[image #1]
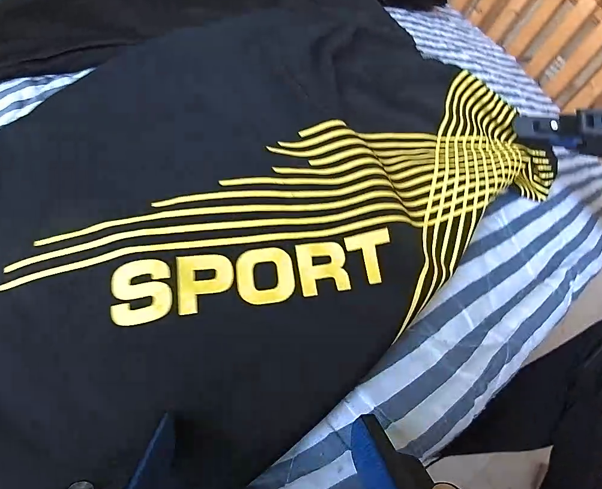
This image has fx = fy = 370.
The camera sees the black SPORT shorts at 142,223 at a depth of 6.1in.
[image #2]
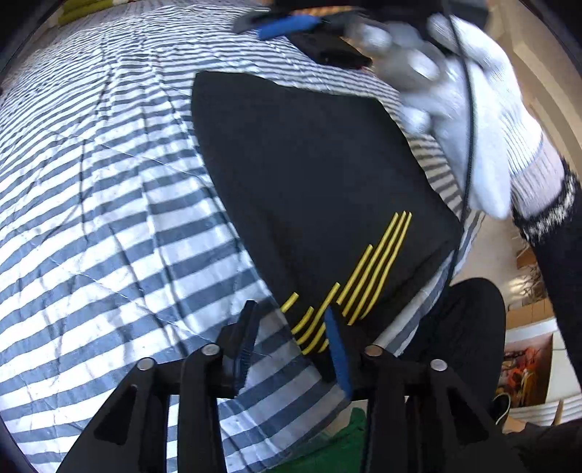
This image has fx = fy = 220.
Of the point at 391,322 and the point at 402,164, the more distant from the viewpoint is the point at 402,164.
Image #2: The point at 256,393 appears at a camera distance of 4.3in.
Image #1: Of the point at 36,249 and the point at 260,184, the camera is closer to the point at 36,249.
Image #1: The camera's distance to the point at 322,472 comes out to 4.9in.
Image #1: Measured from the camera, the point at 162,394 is 4.8in away.
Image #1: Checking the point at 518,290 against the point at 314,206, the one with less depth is the point at 314,206.
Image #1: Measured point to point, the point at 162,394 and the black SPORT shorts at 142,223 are 3.0in apart.
